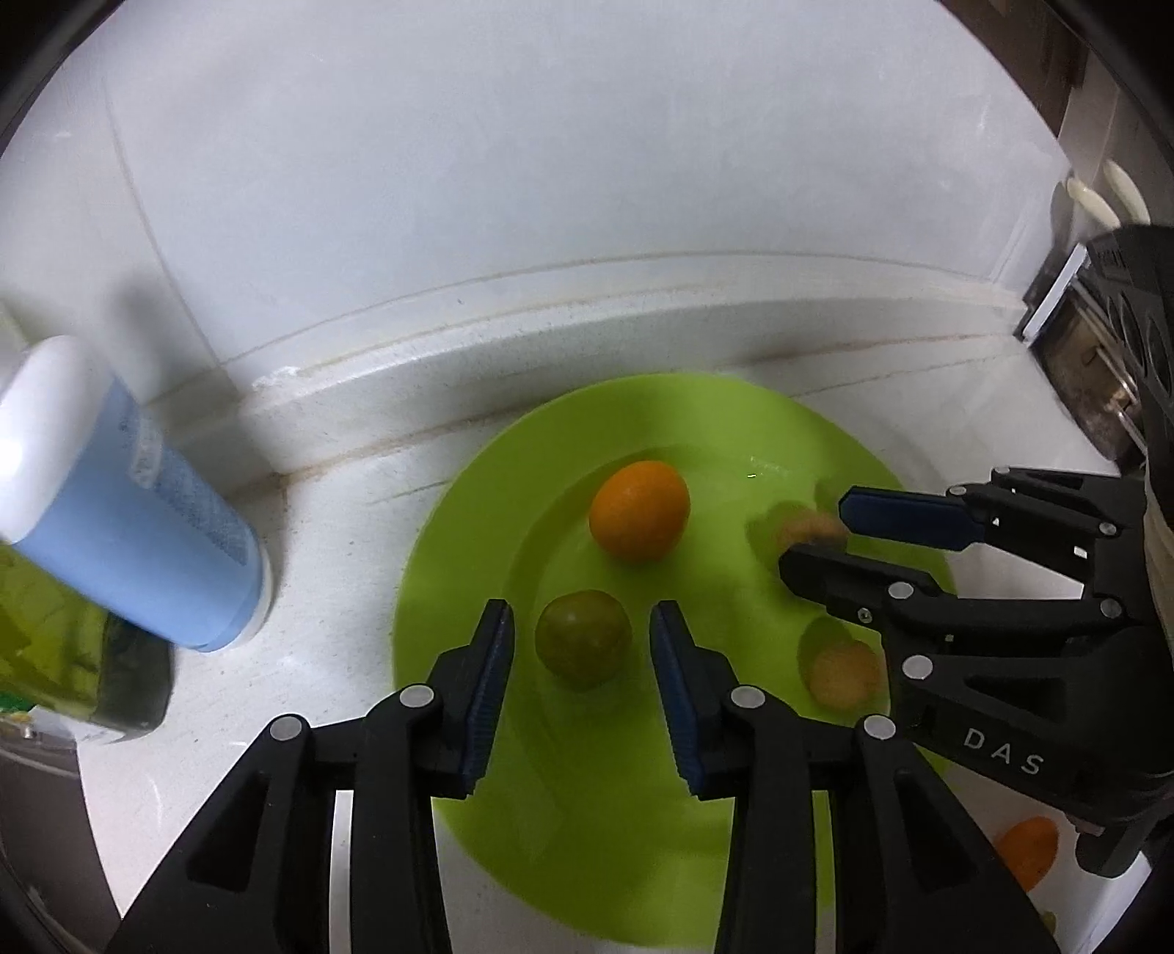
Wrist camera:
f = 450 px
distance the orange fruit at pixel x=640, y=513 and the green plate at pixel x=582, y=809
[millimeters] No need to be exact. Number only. 97
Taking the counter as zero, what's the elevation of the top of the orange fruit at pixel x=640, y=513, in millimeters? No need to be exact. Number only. 34
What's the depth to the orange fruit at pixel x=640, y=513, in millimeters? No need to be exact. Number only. 143
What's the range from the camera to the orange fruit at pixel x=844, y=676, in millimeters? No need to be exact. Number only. 122
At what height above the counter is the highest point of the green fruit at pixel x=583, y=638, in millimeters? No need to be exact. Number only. 30
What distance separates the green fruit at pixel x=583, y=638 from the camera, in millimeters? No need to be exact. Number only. 125
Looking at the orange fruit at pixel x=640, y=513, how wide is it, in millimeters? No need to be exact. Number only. 37
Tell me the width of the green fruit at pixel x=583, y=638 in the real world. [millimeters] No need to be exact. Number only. 29
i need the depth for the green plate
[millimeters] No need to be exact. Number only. 113
